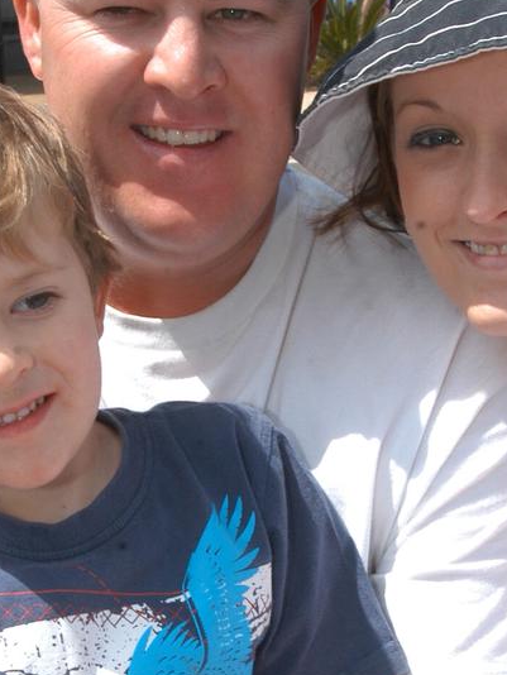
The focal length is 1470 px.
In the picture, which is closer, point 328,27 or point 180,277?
point 180,277

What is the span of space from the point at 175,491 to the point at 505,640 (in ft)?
1.66

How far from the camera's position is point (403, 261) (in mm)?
2312

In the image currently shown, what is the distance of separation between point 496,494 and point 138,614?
546 mm

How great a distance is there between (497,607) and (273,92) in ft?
2.90

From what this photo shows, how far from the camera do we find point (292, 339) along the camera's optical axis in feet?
7.31

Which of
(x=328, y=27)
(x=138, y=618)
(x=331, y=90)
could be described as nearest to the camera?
(x=138, y=618)

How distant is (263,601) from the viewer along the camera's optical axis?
74.3 inches

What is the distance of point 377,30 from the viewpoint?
222 centimetres

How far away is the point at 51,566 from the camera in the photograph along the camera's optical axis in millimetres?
1795

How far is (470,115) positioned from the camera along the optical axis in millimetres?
2093

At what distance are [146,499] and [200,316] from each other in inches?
17.7

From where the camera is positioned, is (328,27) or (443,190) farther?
(328,27)

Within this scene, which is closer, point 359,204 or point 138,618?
point 138,618

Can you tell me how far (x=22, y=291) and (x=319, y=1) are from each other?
968mm

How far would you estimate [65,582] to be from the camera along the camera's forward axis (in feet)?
5.86

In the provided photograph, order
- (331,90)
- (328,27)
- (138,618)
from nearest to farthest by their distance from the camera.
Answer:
1. (138,618)
2. (331,90)
3. (328,27)

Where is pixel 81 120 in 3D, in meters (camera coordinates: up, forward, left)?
(0.34, 2.33, 0.27)

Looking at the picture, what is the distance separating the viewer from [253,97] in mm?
2324

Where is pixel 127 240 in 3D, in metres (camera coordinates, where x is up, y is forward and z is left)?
(0.15, 2.34, 0.20)

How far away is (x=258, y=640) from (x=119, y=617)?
0.21m

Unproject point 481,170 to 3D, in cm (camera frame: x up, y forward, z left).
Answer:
(23, 207, -32)

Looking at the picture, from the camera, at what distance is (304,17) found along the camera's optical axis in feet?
7.90
